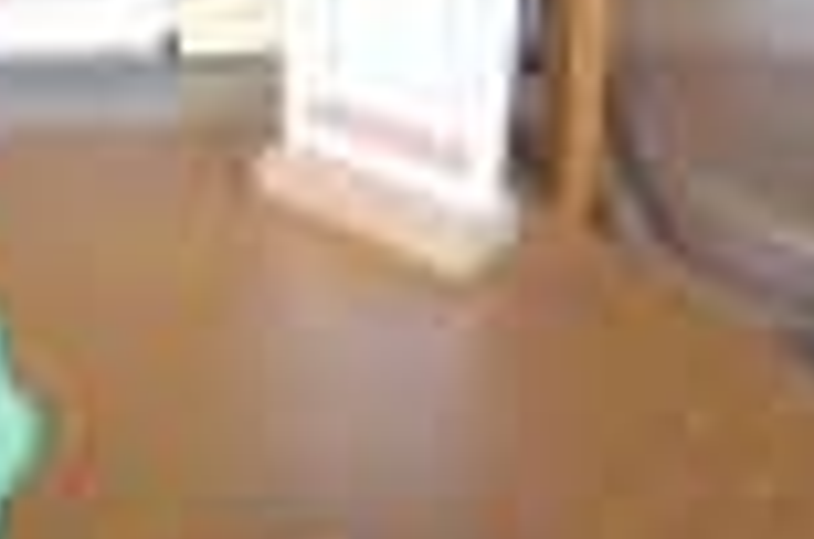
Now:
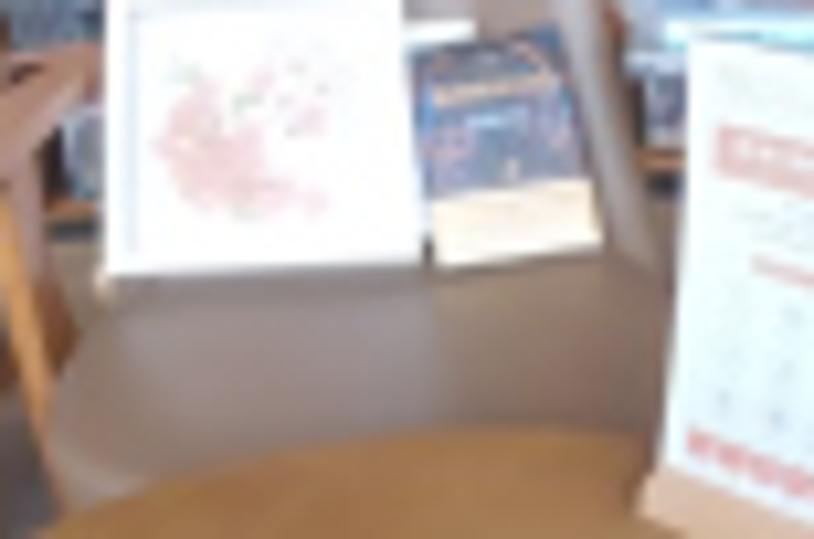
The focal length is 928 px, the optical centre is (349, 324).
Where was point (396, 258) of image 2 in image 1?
[140, 48]
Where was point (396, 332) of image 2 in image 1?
[118, 105]
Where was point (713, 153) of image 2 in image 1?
out of view
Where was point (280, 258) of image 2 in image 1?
[26, 46]
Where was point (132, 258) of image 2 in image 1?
out of view
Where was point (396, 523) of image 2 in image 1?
[13, 192]
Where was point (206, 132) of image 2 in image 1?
out of view
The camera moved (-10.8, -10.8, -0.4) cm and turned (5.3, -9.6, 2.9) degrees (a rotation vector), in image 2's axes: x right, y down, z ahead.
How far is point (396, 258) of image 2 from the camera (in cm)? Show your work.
Same point in image 1: (140, 48)
Lens distortion: too large to triangulate
Depth by eye: about 85.5 cm
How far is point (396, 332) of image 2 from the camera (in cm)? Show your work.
Same point in image 1: (118, 105)
Lens distortion: too large to triangulate
Depth by eye: about 75.3 cm
